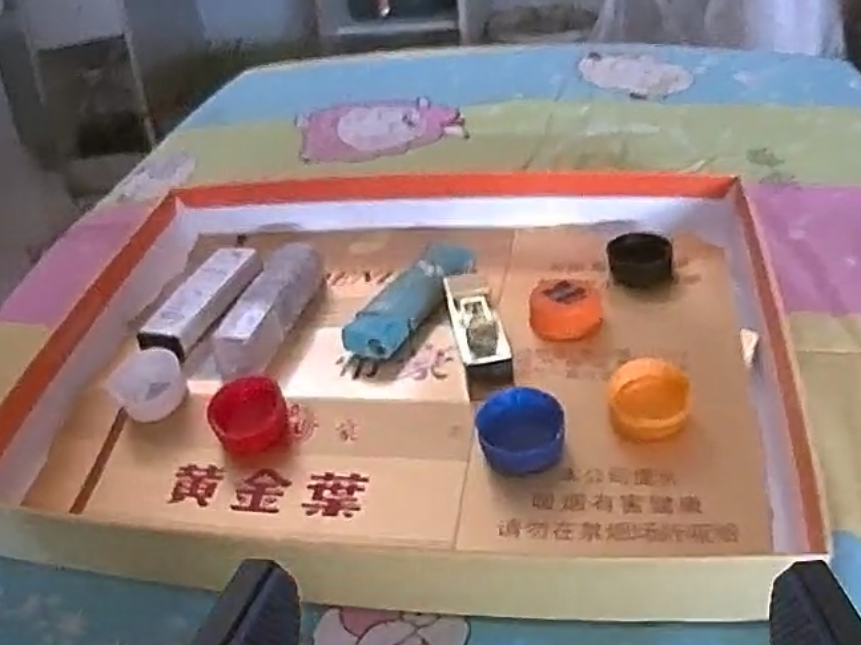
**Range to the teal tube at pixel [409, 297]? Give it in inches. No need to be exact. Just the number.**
13

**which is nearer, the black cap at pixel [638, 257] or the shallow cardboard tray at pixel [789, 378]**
shallow cardboard tray

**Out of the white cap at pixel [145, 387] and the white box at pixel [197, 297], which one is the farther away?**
white box

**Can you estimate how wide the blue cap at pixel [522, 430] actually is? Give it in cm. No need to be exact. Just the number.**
3

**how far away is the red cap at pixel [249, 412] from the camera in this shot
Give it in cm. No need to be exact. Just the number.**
30

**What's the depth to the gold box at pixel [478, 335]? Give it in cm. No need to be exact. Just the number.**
31

